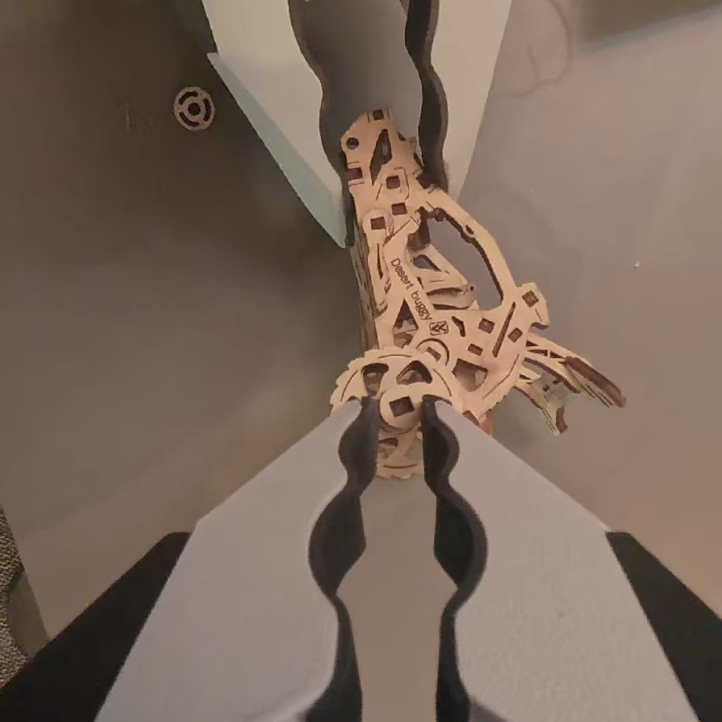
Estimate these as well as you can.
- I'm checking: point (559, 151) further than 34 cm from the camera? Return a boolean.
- False
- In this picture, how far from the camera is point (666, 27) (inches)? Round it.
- That's 9 in.
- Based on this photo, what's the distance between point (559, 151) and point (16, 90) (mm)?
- My estimate is 179 mm.
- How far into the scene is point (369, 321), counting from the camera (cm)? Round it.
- Point (369, 321) sits about 20 cm away.
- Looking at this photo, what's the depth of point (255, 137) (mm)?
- Somewhere near 236 mm.
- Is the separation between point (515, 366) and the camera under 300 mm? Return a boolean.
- True
